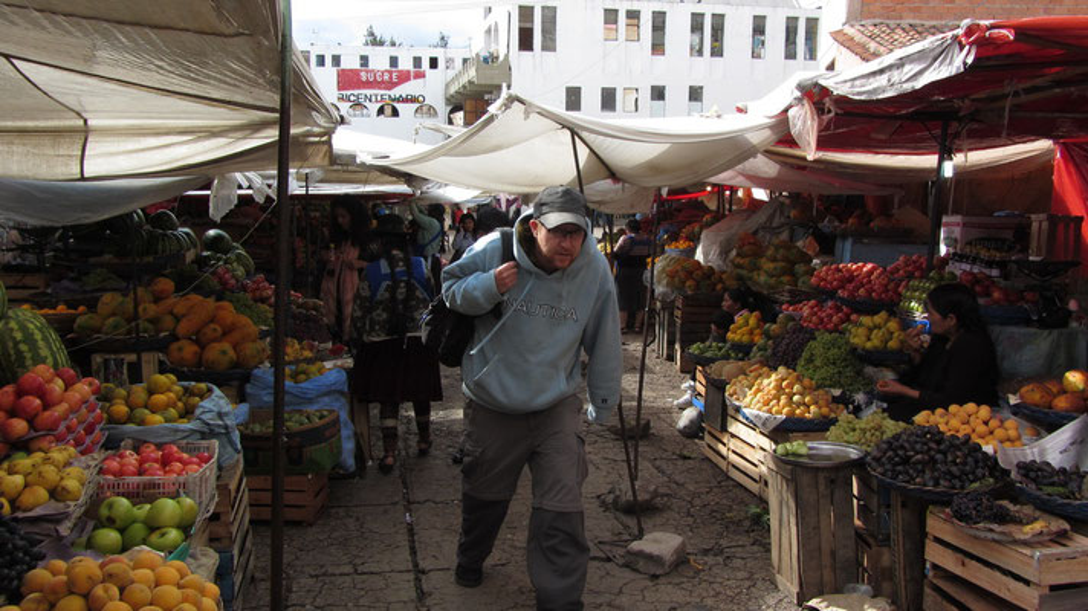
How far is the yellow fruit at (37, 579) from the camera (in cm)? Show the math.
Edge pixels: (22, 581), (51, 580)
Real size ≈ 9.0 cm
Apparent size = √((51 - 22)² + (581 - 580)²) = 29 px
Focal length ≈ 840 px
Distance from the camera = focal length · real size / apparent size = 840 · 9.0 / 29 = 260.7 cm
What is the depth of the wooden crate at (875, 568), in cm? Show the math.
Edge pixels: (856, 529), (893, 599)
Real size ≈ 40.9 cm
Apparent size = √((893 - 856)² + (599 - 529)²) = 79 px
Distance from the camera = focal length · real size / apparent size = 840 · 40.9 / 79 = 434.9 cm
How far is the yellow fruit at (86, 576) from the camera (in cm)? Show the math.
Edge pixels: (66, 578), (101, 578)
Real size ≈ 10.8 cm
Apparent size = 101 - 66 = 35 px
Distance from the camera = focal length · real size / apparent size = 840 · 10.8 / 35 = 259.2 cm
